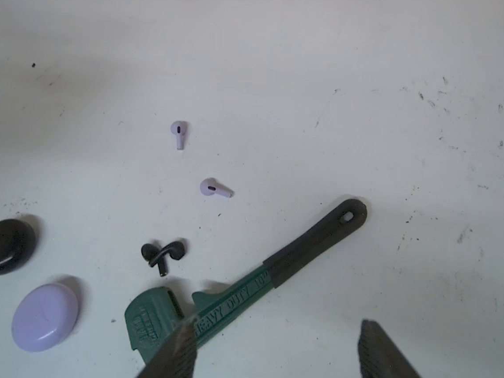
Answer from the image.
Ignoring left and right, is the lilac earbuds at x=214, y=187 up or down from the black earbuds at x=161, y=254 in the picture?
up
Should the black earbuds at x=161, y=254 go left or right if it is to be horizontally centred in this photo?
right
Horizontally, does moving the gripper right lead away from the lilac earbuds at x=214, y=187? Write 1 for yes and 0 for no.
1
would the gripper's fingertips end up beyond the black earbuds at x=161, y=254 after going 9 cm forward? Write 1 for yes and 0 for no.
0
